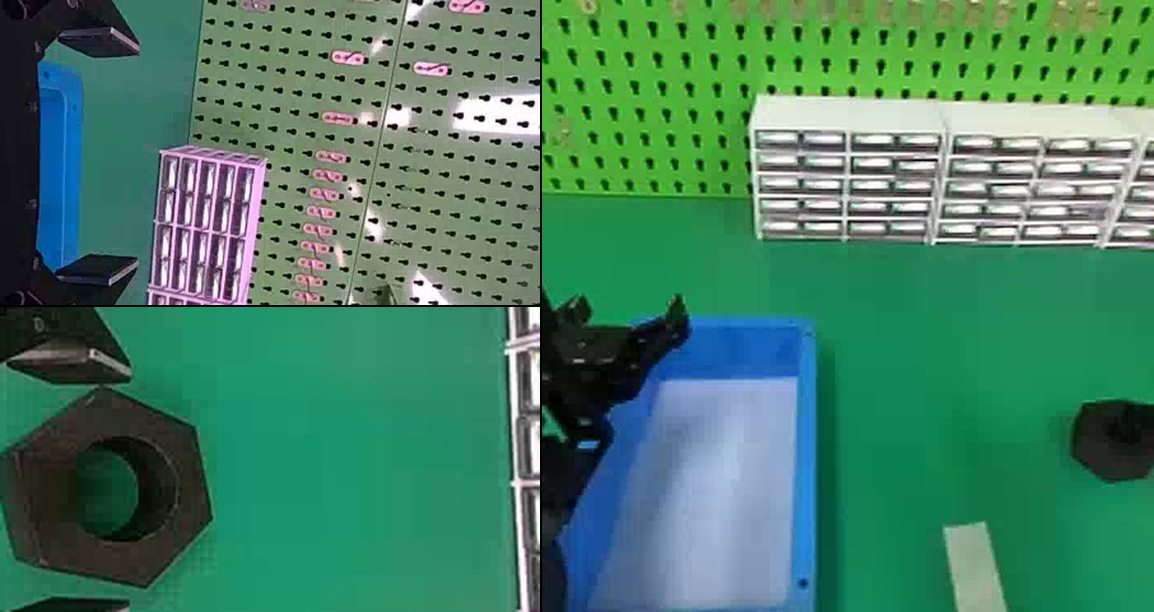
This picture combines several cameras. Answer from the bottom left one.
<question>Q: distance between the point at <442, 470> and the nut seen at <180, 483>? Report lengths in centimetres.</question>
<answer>Around 31.1 cm, point to point.</answer>
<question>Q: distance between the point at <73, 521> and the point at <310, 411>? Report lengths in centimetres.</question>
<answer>Around 20.4 cm, point to point.</answer>
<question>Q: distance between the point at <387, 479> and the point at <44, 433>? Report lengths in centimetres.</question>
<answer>Around 28.4 cm, point to point.</answer>
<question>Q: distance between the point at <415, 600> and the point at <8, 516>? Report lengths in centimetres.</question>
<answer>Around 33.9 cm, point to point.</answer>
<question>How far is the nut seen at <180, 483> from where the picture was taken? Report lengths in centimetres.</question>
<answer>24.5 cm.</answer>
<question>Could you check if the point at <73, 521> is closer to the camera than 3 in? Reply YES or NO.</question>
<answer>NO</answer>
